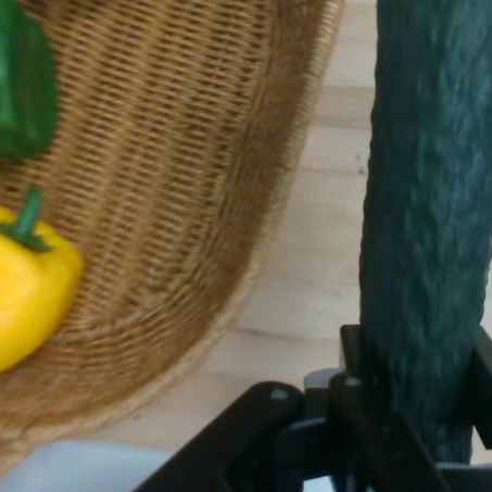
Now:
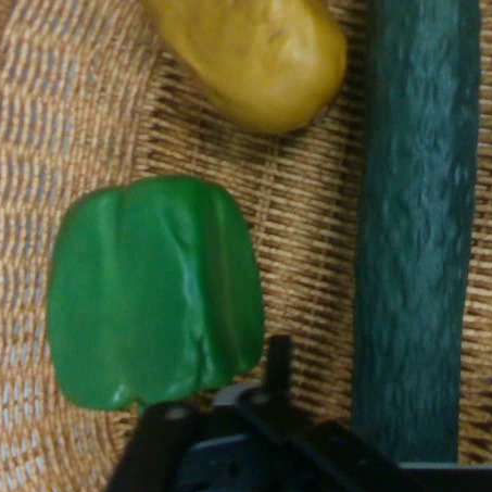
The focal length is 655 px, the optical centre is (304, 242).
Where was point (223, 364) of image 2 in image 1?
[16, 116]
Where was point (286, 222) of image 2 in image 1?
[84, 63]
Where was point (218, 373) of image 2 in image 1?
[12, 119]
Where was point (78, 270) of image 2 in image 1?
out of view
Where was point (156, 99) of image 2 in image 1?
out of view
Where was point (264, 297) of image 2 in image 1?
[60, 114]
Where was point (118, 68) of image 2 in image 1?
out of view
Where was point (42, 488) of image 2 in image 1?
out of view
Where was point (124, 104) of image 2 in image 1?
out of view
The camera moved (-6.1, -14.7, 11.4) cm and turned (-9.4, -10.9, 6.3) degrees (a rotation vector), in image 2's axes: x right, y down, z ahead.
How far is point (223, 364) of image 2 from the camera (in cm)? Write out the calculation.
Match in image 1: (16, 116)
Lens distortion: small
Corrected for the turn = (16, 116) rotated by (9.4, 10.9, -6.3) degrees = (129, 38)
Shift in y = 38 − 364 = -326 px
Pixels from centre = 38 − 242 = -204 px
Depth = (focal length × move down − pixels from centre × move ahead) ÷ shift = (655 × (-14.7) − (-204) × 11.4) ÷ (-326) = (-9628.5 − (-2325.6)) ÷ (-326) = -7302.9 ÷ (-326) = 22.4 cm
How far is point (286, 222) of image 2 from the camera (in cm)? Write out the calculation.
Match in image 1: (84, 63)
Lens distortion: small
Corrected for the turn = (84, 63) rotated by (9.4, 10.9, -6.3) degrees = (183, -28)
Shift in y = -28 − 222 = -250 px
Pixels from centre = -28 − 242 = -270 px
Depth = (focal length × move down − pixels from centre × move ahead) ÷ shift = (655 × (-14.7) − (-270) × 11.4) ÷ (-250) = (-9628.5 − (-3078)) ÷ (-250) = -6550.5 ÷ (-250) = 26.2 cm
